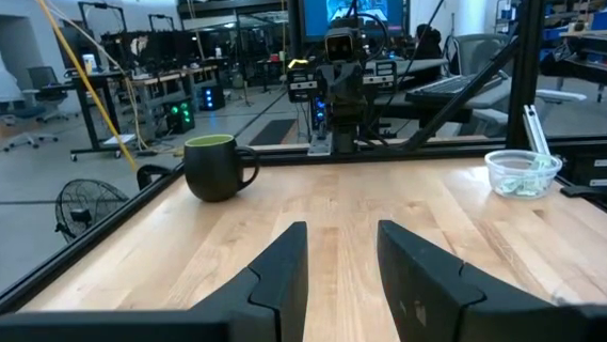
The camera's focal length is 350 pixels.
Looking at this photo, is the surface at (576, 122) farther from the camera than the round bin at (522, 175)?
[A] Yes
[B] No
Answer:
A
Please identify which of the surface at (84, 283) and the mug at (214, 167) is nearest the camera.
[A] the surface at (84, 283)
[B] the mug at (214, 167)
Answer:
A
How far does the surface at (374, 167) lie from the point of view of this shot?
[A] 155 cm
[B] 106 cm
[C] 72 cm
Answer:
C
